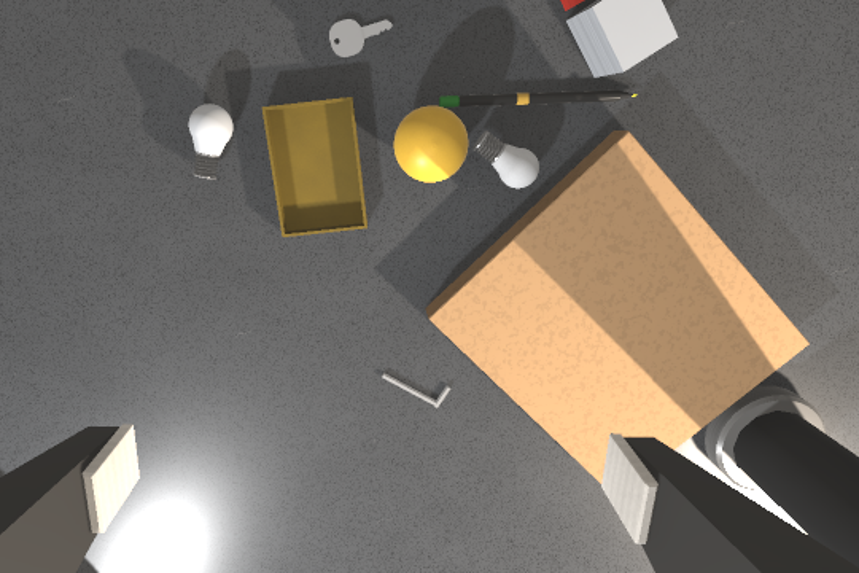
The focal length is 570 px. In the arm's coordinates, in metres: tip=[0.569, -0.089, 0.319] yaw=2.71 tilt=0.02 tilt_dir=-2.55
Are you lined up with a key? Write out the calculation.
Key: pixel (353, 35)
Where the gripper would land: (372, 214)
Gap right in the picture ≈ -0.015 m
Gap up in the picture ≈ 0.125 m
Picture right, in the arm's axes = (cos(yaw), sin(yaw)) = (cos(2.71), sin(2.71)) = (-0.908, 0.418)
Picture up, in the arm's axes = (-sin(yaw), cos(yaw)) = (-0.418, -0.908)
Move = gap right · picture right + gap up · picture up = -0.015 · (-0.908, 0.418) + 0.125 · (-0.418, -0.908) = (-0.039, -0.120) m
Goal = tip + move = (0.569, -0.089) + (-0.039, -0.120) = (0.530, -0.209) m
Distance to move = √((-0.039)² + (-0.120)²) = 0.126 m
Lined up (within 0.02 m)? 0.126 ≥ 0.02, so no
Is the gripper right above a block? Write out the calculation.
Block: pixel (621, 34)
Where the gripper would land: (372, 214)
Gap right in the picture ≈ 0.152 m
Gap up in the picture ≈ 0.123 m
Picture right, in the arm's axes = (cos(yaw), sin(yaw)) = (cos(2.71), sin(2.71)) = (-0.908, 0.418)
Picture up, in the arm's axes = (-sin(yaw), cos(yaw)) = (-0.418, -0.908)
Move = gap right · picture right + gap up · picture up = 0.152 · (-0.908, 0.418) + 0.123 · (-0.418, -0.908) = (-0.189, -0.048) m
Goal = tip + move = (0.569, -0.089) + (-0.189, -0.048) = (0.380, -0.137) m
Distance to move = √((-0.189)² + (-0.048)²) = 0.195 m
Lined up (within 0.02 m)? 0.195 ≥ 0.02, so no
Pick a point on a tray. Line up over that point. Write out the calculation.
Tray: pixel (315, 166)
Where the gripper would land: (372, 214)
Gap right in the picture ≈ -0.042 m
Gap up in the picture ≈ 0.036 m
Picture right, in the arm's axes = (cos(yaw), sin(yaw)) = (cos(2.71), sin(2.71)) = (-0.908, 0.418)
Picture up, in the arm's axes = (-sin(yaw), cos(yaw)) = (-0.418, -0.908)
Move = gap right · picture right + gap up · picture up = -0.042 · (-0.908, 0.418) + 0.036 · (-0.418, -0.908) = (0.023, -0.050) m
Goal = tip + move = (0.569, -0.089) + (0.023, -0.050) = (0.592, -0.139) m
Distance to move = √(0.023² + (-0.050)²) = 0.055 m
Already lined up (within 0.02 m)? 0.055 ≥ 0.02, so no
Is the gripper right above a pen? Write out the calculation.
Pen: pixel (533, 97)
Where the gripper would land: (372, 214)
Gap right in the picture ≈ 0.113 m
Gap up in the picture ≈ 0.086 m
Picture right, in the arm's axes = (cos(yaw), sin(yaw)) = (cos(2.71), sin(2.71)) = (-0.908, 0.418)
Picture up, in the arm's axes = (-sin(yaw), cos(yaw)) = (-0.418, -0.908)
Move = gap right · picture right + gap up · picture up = 0.113 · (-0.908, 0.418) + 0.086 · (-0.418, -0.908) = (-0.139, -0.031) m
Goal = tip + move = (0.569, -0.089) + (-0.139, -0.031) = (0.430, -0.120) m
Distance to move = √((-0.139)² + (-0.031)²) = 0.142 m
Lined up (within 0.02 m)? 0.142 ≥ 0.02, so no
